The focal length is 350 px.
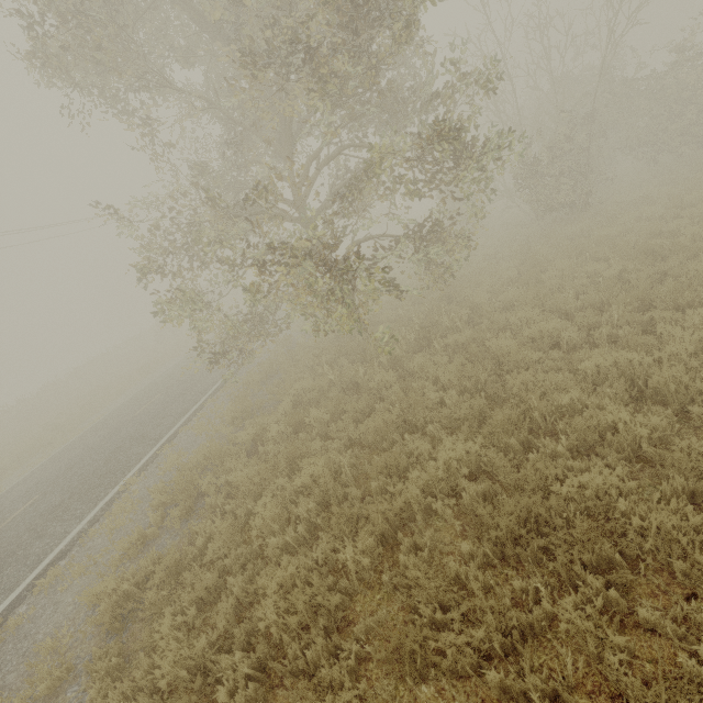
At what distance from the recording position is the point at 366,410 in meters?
7.83

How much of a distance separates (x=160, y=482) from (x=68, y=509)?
10.4ft

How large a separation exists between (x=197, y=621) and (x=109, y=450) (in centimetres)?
915

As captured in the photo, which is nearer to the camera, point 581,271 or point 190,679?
point 190,679

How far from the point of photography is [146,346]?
34812 millimetres

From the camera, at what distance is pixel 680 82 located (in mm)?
15109

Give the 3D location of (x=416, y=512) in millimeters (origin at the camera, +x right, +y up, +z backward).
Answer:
(913, -2248, -4910)

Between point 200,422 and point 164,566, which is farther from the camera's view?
point 200,422

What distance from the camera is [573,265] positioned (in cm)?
975

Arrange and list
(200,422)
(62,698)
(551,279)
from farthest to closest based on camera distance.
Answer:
(200,422), (551,279), (62,698)

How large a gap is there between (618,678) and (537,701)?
0.73m

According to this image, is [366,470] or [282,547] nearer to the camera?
[282,547]

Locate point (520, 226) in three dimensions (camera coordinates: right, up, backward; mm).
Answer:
(7832, 5791, -16328)

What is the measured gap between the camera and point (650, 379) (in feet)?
17.3

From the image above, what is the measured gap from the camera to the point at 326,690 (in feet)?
10.7

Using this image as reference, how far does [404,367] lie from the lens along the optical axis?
357 inches

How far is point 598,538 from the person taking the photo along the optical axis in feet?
11.6

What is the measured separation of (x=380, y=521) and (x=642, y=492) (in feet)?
10.4

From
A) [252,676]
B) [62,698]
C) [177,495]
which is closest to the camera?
[252,676]

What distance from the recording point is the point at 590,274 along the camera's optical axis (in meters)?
9.47

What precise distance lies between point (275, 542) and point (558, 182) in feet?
53.1
